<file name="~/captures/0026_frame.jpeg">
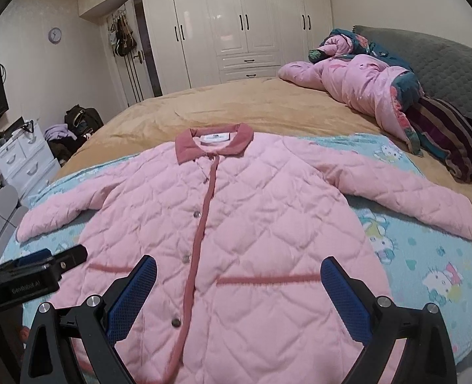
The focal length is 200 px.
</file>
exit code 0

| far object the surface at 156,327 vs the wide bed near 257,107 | the wide bed near 257,107 |
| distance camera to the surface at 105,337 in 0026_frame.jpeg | 4.3cm |
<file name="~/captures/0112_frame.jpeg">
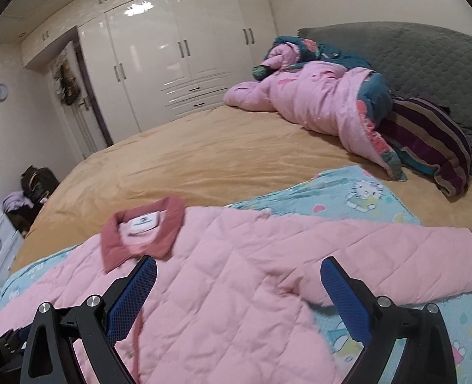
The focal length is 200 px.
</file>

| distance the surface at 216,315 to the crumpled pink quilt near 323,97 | 64.9cm |
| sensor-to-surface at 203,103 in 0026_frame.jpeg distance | 107.1cm |
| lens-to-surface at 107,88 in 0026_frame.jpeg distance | 242.2cm |
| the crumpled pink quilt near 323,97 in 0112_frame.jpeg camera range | 56.2cm |
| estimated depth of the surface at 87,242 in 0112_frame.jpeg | 40.8cm |
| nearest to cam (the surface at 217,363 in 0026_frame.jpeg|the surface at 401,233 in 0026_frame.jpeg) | the surface at 217,363 in 0026_frame.jpeg |
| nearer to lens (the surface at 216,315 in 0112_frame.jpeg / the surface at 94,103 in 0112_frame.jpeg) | the surface at 216,315 in 0112_frame.jpeg |
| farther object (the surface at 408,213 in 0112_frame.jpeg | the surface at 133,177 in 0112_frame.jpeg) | the surface at 133,177 in 0112_frame.jpeg |
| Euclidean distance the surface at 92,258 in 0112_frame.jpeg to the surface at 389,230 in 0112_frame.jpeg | 61.3cm |
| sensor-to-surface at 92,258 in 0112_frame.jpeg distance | 36.5cm |
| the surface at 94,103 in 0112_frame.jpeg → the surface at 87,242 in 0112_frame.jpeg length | 242.5cm |
